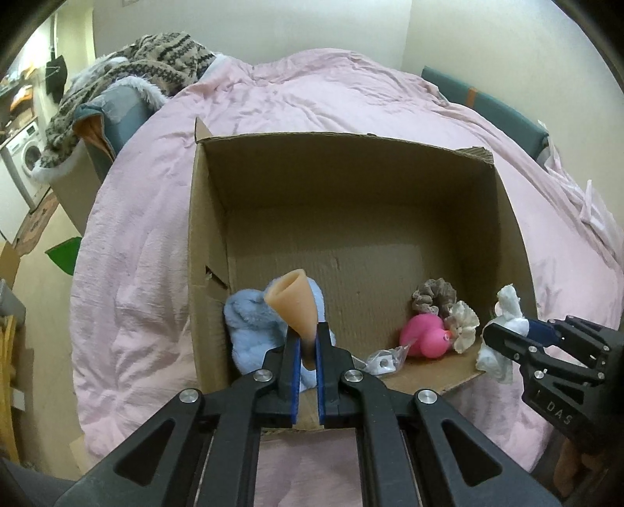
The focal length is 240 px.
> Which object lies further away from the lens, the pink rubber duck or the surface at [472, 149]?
surface at [472, 149]
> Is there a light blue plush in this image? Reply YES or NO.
YES
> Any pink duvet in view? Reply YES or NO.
YES
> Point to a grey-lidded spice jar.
grey-lidded spice jar not visible
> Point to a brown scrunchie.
[434, 294]
